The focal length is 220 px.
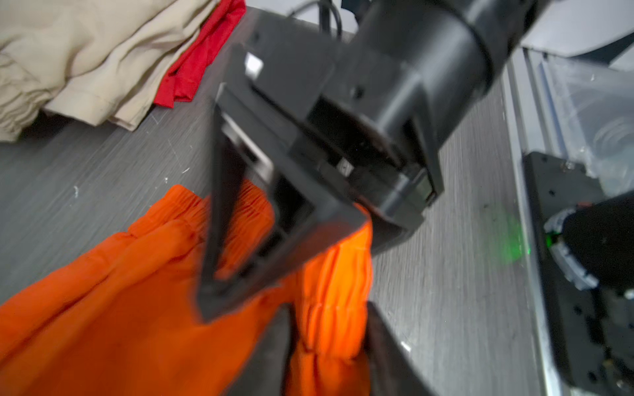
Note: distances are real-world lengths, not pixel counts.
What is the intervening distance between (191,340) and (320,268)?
0.411ft

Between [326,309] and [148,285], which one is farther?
[148,285]

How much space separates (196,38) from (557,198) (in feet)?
1.46

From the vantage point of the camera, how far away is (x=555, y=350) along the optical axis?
17.3 centimetres

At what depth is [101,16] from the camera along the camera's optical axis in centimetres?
19.7

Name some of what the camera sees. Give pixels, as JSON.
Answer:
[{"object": "gathered waistband", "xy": [240, 202]}]

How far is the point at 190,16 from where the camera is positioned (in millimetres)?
249

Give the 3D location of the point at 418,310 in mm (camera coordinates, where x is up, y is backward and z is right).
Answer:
(-91, -179, 77)

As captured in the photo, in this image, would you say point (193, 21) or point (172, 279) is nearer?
point (172, 279)

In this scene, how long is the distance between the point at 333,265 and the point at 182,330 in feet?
0.43

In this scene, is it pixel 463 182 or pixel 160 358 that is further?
pixel 463 182

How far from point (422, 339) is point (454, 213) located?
0.12 metres

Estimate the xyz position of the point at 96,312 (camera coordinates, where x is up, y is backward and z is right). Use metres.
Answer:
(-0.073, -0.141, -0.145)

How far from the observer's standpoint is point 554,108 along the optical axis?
0.30 metres

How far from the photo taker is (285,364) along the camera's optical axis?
0.07m

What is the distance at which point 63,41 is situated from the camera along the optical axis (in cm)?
18.6

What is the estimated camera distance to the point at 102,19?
198mm

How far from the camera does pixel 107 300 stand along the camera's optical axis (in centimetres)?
14.5
